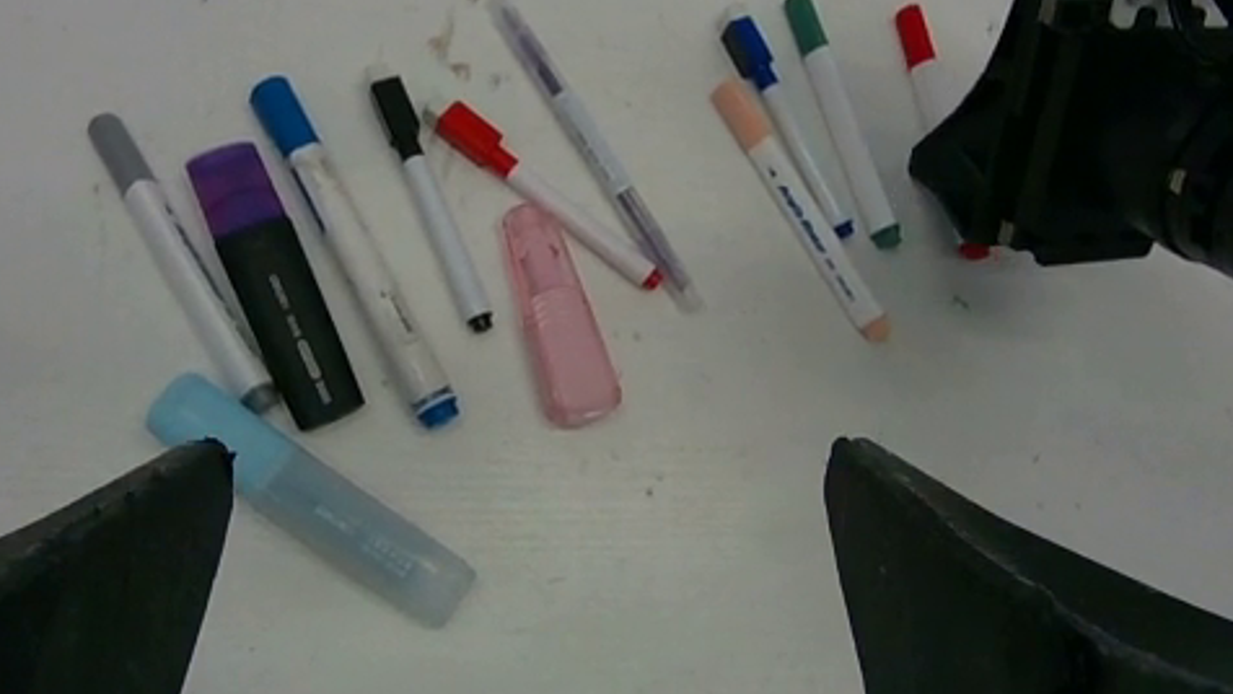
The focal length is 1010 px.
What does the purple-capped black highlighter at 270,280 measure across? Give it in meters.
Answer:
0.027 m
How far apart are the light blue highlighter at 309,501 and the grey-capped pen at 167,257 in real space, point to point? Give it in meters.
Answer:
0.100 m
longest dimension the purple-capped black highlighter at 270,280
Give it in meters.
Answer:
0.106 m
